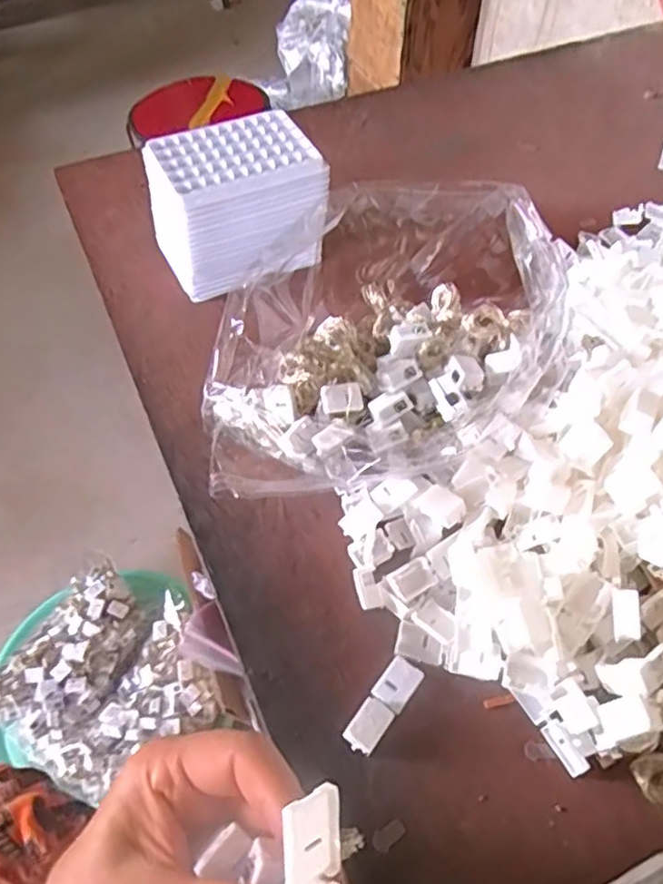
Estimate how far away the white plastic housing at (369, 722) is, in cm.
34.4
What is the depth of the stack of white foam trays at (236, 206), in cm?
54.1
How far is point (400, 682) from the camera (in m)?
0.353
